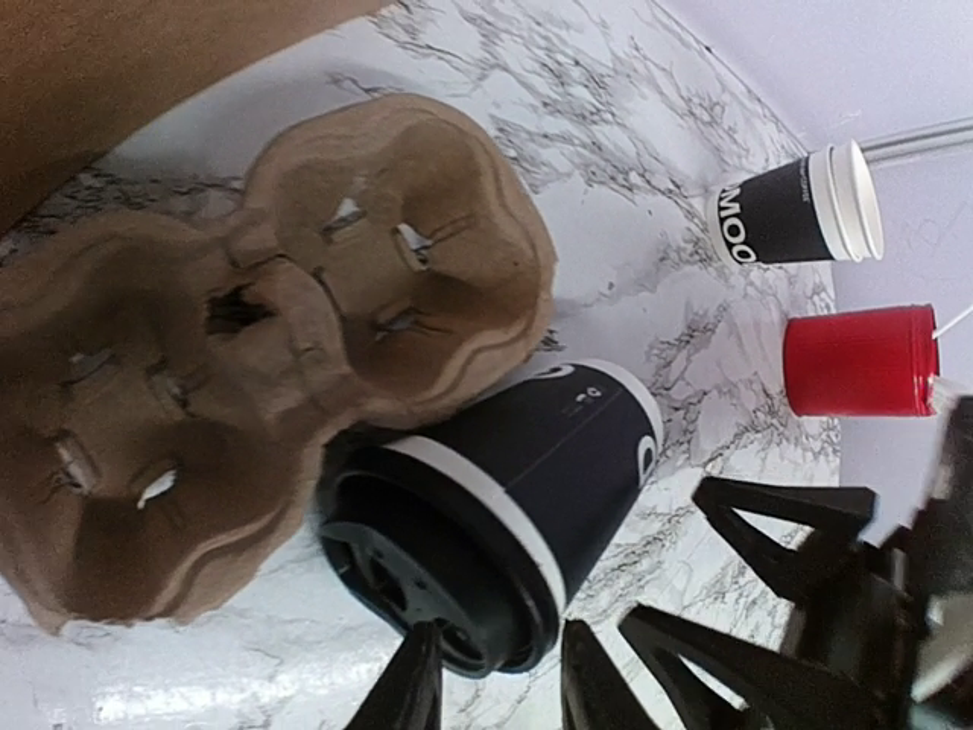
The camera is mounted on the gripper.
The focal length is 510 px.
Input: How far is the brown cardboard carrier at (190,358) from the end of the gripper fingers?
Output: About 4.5 in straight-line.
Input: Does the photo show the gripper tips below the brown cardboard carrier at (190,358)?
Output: Yes.
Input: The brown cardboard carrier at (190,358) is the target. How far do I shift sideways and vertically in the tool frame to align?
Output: Go 3.6 in left and 1.4 in up.
